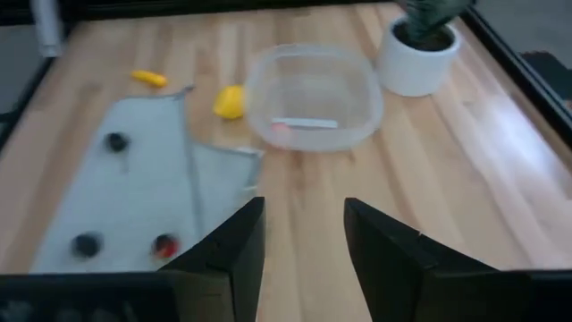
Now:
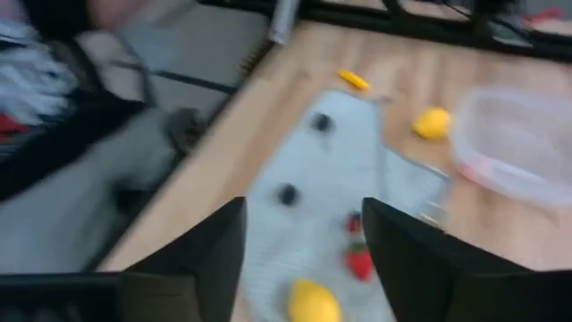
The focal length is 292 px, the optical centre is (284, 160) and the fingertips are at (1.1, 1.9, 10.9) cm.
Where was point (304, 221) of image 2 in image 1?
[109, 268]
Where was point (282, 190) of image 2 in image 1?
[77, 243]
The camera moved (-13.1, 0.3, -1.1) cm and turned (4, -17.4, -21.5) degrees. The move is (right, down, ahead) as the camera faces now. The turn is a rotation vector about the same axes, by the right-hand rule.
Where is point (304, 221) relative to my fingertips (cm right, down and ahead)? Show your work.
Same point in image 1: (109, 268)
Lens distortion: small
Without the rotation = (109, 268) rotated by (-4, 17.4, 21.5) degrees = (184, 226)
Disparity in x = 184 - 304 = -120 px
Pixels from centre = 184 - 284 = -100 px
Depth = (focal length * move right - pixels from centre * move ahead) / disparity = (292 * (-13.1) - (-100) * (-1.1)) / (-120) = (-3825.2 - 110) / (-120) = -3935.2 / (-120) = 32.8 cm
Right of the camera = (x - centre x) * depth / focal length = (304 - 284) * 32.8 / 292 = 2.2 cm
Down from the camera = (y - centre y) * depth / focal length = (221 - 160) * 32.8 / 292 = 6.9 cm
From the fingertips = (right, down, depth) - fingertips = (2.2, 6.9, 32.8) - (1.1, 1.9, 10.9) = (1.1, 5.0, 21.9) cm
Between the fingers? no
